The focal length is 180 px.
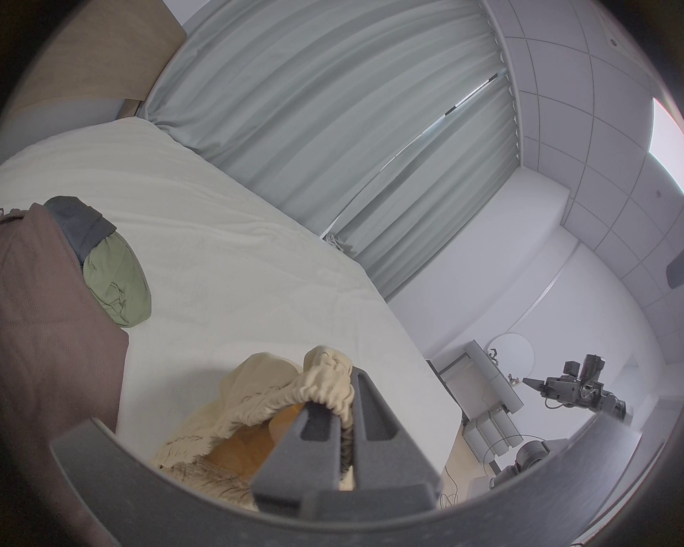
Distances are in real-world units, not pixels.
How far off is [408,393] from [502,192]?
265.8 cm

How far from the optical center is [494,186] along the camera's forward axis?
5.619 ft

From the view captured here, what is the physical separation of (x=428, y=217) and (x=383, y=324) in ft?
4.161

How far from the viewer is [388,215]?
1.478 metres

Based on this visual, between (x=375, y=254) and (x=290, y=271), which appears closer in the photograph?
(x=290, y=271)

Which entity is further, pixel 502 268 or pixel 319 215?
pixel 502 268

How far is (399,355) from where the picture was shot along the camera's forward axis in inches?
31.01

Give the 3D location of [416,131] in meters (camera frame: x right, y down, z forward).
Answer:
(0.540, -1.029, 1.077)

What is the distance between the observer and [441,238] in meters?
1.938

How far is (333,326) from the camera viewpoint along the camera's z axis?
1.891ft

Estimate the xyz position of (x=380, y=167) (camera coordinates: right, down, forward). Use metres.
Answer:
(0.277, -0.760, 1.191)

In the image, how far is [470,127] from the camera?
111.6cm

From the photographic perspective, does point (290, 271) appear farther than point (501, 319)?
No

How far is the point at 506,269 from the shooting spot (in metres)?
1.729

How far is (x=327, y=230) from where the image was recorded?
1.414 m

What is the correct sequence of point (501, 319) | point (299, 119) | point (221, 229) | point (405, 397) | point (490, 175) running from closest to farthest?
point (221, 229) → point (405, 397) → point (299, 119) → point (490, 175) → point (501, 319)

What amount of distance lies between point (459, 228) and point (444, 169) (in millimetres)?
902

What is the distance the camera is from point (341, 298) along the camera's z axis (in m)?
0.801

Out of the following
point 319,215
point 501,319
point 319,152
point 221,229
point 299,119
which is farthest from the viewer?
point 501,319

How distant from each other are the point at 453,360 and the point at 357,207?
2.154m

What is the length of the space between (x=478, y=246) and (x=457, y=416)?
1905mm

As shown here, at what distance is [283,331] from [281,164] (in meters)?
0.992

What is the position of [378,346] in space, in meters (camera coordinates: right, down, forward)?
(0.145, 0.289, 0.700)
